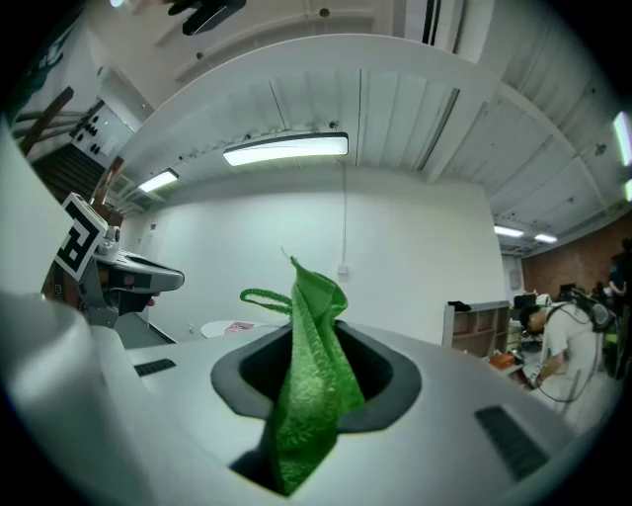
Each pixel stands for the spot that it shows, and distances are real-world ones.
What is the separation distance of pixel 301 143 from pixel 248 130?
72.4 cm

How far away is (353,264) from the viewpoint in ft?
4.236

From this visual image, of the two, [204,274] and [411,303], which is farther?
[204,274]

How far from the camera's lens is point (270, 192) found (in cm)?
164.8

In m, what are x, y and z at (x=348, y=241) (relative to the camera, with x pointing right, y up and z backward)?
(0.289, 0.085, -1.352)

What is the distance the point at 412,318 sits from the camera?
3.550 ft

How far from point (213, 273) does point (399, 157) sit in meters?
2.467

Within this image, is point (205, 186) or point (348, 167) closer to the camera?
point (348, 167)

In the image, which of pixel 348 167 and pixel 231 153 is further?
pixel 348 167

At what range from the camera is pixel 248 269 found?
4.735ft

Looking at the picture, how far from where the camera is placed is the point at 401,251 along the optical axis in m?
1.243

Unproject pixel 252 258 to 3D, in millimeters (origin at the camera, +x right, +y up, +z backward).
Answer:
(-666, -79, -1465)

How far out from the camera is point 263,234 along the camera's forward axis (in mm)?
1515

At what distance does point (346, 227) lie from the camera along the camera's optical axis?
4.563ft

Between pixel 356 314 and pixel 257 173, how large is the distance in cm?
201.9

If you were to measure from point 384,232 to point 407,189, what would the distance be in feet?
2.013

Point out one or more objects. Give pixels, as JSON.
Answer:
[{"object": "cloth", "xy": [312, 380]}]

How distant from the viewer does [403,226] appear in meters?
1.299
